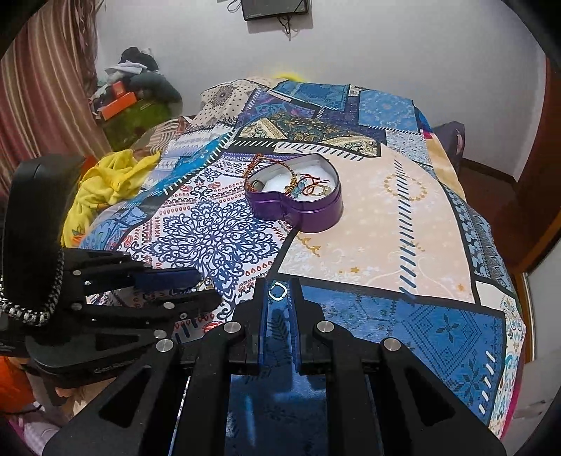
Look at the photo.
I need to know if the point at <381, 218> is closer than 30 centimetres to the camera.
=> Yes.
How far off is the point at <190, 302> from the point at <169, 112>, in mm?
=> About 1910 millimetres.
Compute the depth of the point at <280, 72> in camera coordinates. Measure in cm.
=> That's 114 centimetres.
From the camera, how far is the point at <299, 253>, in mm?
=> The point at <299, 253> sits about 179 millimetres away.
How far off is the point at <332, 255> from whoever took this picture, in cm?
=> Roughly 17 centimetres from the viewpoint.
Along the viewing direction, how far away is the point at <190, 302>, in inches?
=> That's 5 inches.
